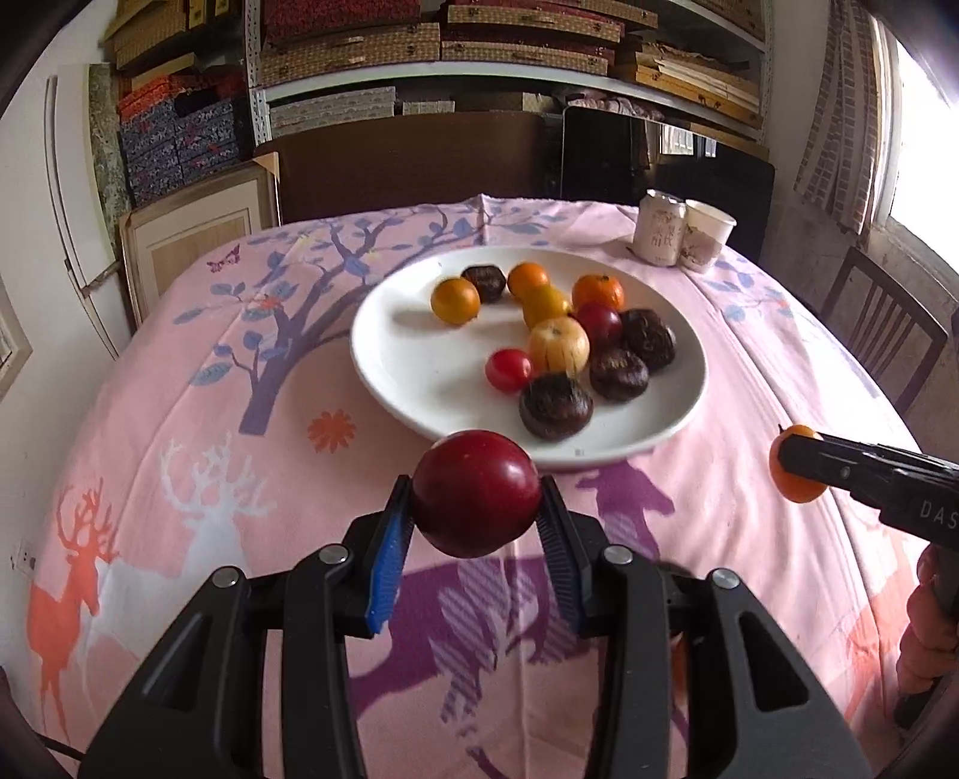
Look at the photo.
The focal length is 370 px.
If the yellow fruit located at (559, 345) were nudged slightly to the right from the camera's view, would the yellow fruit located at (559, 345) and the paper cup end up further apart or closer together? Closer together.
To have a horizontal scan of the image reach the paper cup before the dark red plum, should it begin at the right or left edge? Right.
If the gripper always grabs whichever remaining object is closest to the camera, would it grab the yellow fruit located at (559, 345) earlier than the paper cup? Yes.
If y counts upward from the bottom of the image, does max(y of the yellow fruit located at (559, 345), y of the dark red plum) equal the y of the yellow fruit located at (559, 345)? Yes.
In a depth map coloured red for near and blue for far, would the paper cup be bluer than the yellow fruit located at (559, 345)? Yes.
